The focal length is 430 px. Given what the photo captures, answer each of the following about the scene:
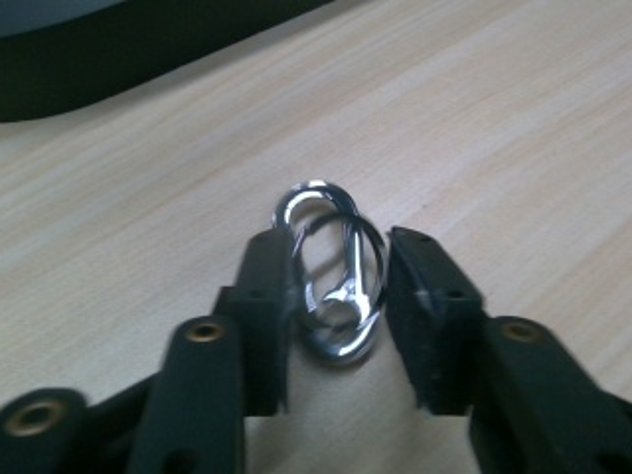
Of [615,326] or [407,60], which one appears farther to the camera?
[407,60]

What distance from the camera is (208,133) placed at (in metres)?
0.136

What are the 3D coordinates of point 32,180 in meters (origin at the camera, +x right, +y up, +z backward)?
(-0.085, 0.017, -0.125)

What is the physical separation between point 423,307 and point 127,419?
5.1 centimetres

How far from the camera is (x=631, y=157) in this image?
0.468 ft

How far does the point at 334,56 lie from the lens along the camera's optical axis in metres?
0.154

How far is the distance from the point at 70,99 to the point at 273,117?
0.212 ft

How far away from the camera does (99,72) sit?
130 mm

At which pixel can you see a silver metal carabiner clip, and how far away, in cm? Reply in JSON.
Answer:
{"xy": [332, 271], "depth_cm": 10.1}

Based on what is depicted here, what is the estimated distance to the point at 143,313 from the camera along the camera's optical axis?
111 millimetres

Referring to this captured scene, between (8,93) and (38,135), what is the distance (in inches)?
0.55

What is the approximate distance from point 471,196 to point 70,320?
0.119 m

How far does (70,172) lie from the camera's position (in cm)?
12.7

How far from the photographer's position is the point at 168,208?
0.124m

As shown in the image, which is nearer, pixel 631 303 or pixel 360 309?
pixel 360 309

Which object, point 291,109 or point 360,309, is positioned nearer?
point 360,309

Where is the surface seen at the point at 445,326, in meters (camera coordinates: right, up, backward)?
(0.022, -0.015, -0.073)

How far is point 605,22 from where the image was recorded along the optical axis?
170 mm
